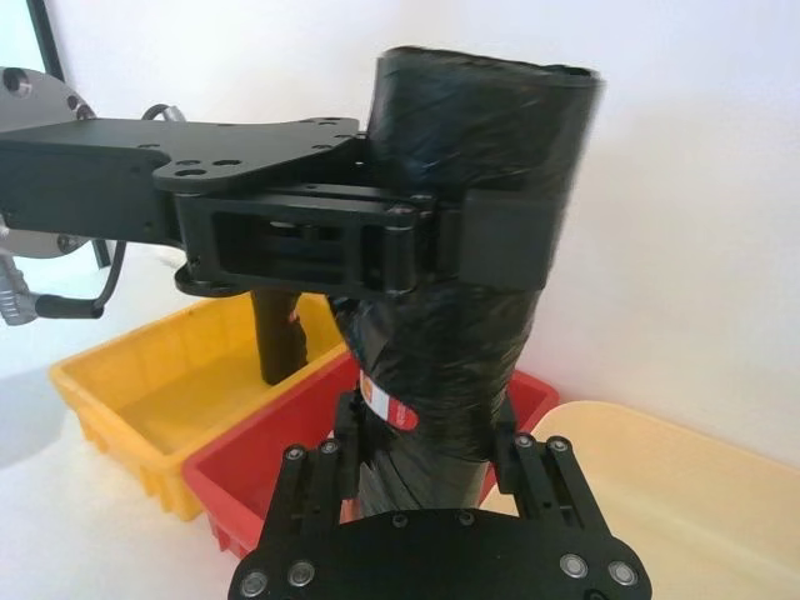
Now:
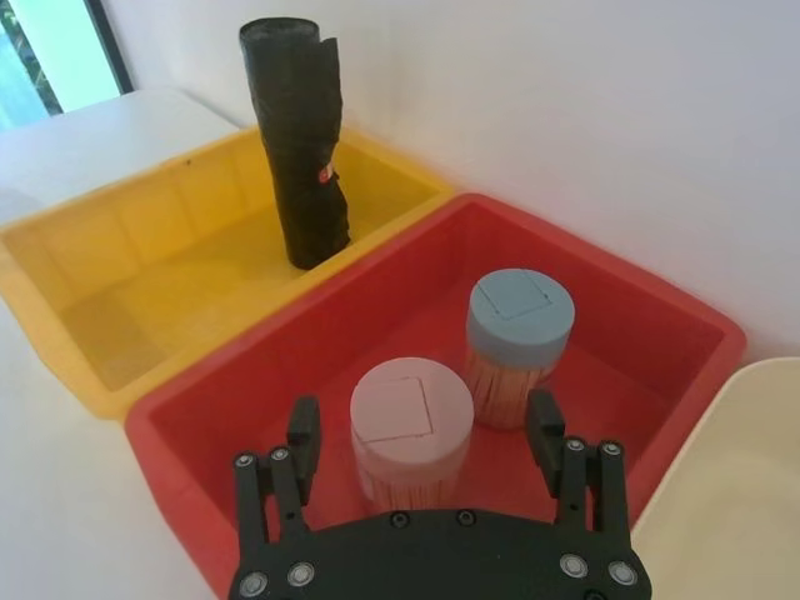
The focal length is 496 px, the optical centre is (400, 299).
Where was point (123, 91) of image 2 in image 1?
[101, 266]
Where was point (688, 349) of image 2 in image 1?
[530, 408]
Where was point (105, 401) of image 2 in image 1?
[161, 463]
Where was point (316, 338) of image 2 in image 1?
[294, 421]
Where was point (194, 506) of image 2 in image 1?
[235, 510]
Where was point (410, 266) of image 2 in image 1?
[353, 373]
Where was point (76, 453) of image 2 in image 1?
[114, 523]
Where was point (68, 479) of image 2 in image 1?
[110, 541]
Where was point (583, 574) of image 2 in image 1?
on the gripper
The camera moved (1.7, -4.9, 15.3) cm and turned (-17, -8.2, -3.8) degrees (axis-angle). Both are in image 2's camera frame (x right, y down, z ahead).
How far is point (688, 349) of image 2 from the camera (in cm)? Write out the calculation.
Same point in image 1: (530, 408)
Lens distortion: small
Without the rotation = (530, 408) rotated by (17, 8.2, 3.8) degrees = (603, 271)
Shift in x = 603 - 688 = -85 px
Pixels from centre = 603 - 400 = 203 px
Depth = (focal length * move right - pixels from centre * move ahead) / shift = (496 * 1.7 - 203 * 15.3) / (-85) = (843.2 - 3105.9) / (-85) = -2262.7 / (-85) = 26.6 cm
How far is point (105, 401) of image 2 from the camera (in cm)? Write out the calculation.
Same point in image 1: (161, 463)
Lens distortion: small
Without the rotation = (161, 463) rotated by (17, 8.2, 3.8) degrees = (248, 293)
Shift in x = 248 - 105 = 143 px
Pixels from centre = 248 - 400 = -152 px
Depth = (focal length * move right - pixels from centre * move ahead) / shift = (496 * 1.7 - (-152) * 15.3) / 143 = (843.2 - (-2325.6)) / 143 = 3168.8 / 143 = 22.2 cm
